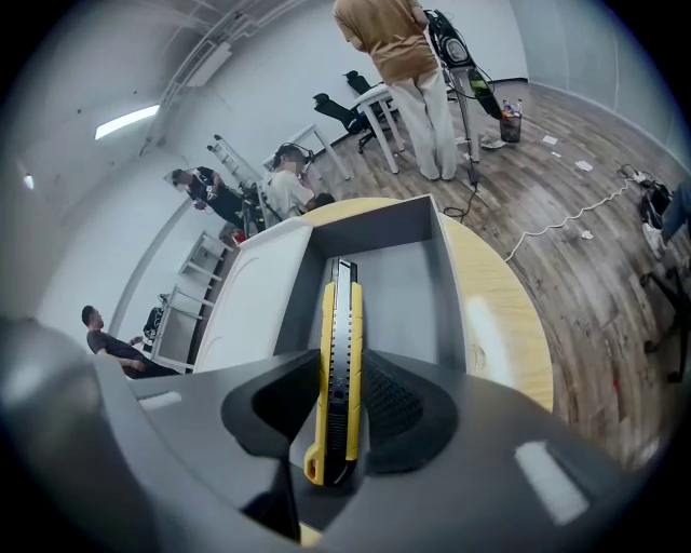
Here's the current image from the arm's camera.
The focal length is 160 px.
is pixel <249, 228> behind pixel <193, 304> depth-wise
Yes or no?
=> No.
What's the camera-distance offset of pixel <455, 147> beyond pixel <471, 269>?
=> 60.2 cm.
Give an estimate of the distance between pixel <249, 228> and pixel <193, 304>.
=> 243.1 cm.
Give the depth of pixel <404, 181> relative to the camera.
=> 119.8 cm.
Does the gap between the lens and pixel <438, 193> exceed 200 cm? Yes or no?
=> No.
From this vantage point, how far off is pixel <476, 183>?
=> 82.7 cm.
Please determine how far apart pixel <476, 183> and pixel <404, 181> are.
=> 55.6 cm.
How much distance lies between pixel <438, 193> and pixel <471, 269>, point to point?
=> 108.7 cm.
